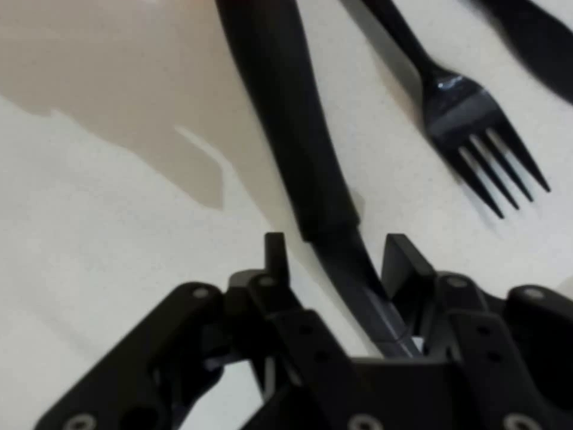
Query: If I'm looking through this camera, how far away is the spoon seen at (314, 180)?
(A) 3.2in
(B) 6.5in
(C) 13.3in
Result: (B) 6.5in
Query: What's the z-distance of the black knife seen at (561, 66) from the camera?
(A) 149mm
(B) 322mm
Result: (A) 149mm
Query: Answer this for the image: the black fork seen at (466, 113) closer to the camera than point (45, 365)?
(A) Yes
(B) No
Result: (A) Yes
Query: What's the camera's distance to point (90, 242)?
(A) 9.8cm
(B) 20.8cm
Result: (B) 20.8cm
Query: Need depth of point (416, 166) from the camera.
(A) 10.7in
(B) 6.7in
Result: (B) 6.7in
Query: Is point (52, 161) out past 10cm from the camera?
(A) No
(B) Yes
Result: (B) Yes
